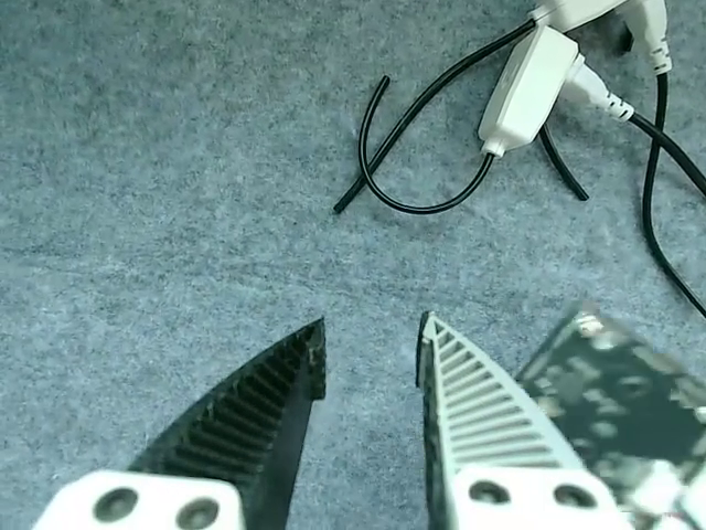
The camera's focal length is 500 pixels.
What depth would a depth sensor at the camera report for pixel (635, 229)?
about 25.3 centimetres
What depth would a depth sensor at the camera report for pixel (683, 131)?
about 25.2 centimetres
What depth would a depth sensor at the camera report for pixel (448, 32)?
about 24.3 centimetres
